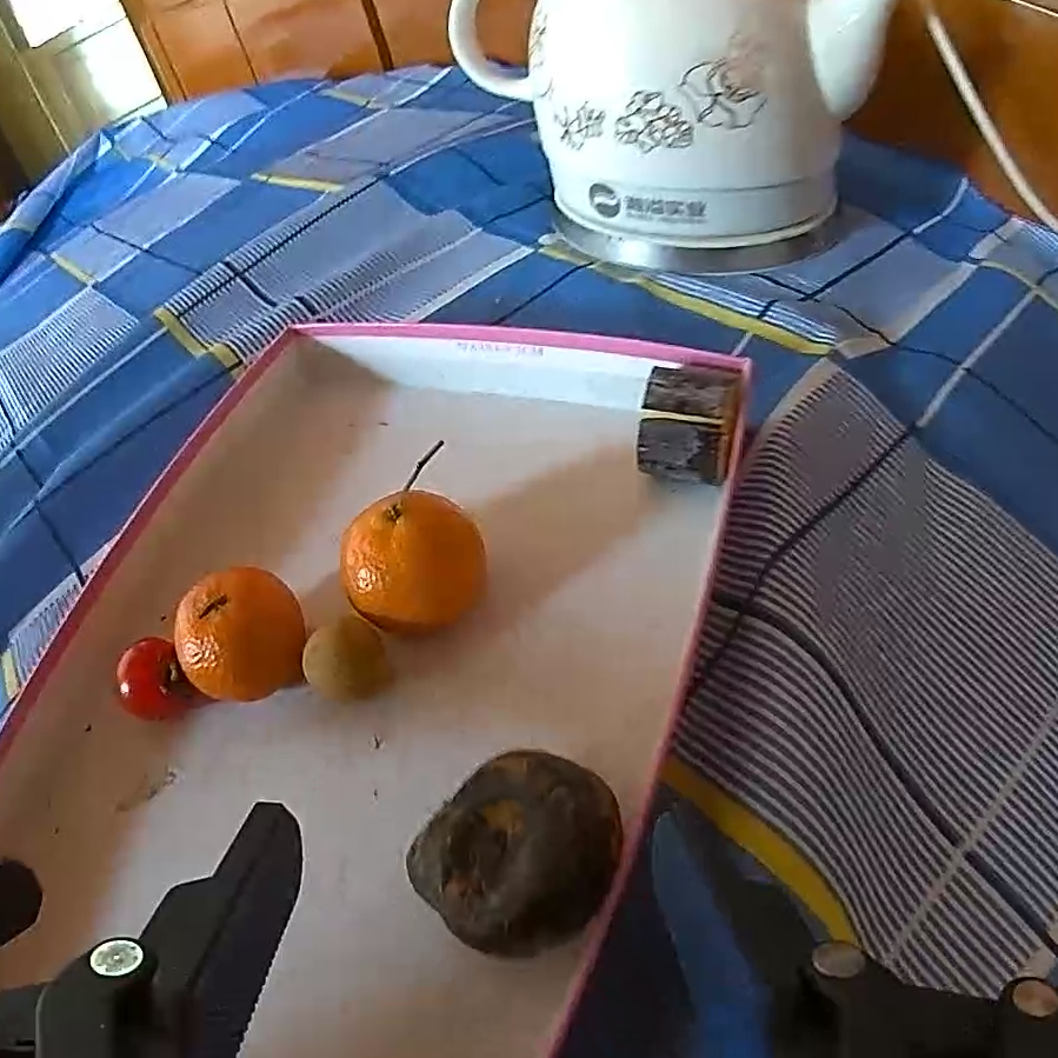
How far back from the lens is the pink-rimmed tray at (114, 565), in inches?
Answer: 8.9 in
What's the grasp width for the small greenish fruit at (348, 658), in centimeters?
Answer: 2.4 cm
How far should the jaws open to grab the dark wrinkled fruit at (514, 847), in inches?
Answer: 1.8 in
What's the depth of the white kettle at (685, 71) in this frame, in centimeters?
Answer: 21.3 cm
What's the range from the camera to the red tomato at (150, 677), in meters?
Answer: 0.200 m
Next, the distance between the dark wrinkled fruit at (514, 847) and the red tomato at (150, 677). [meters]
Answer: 0.123 m
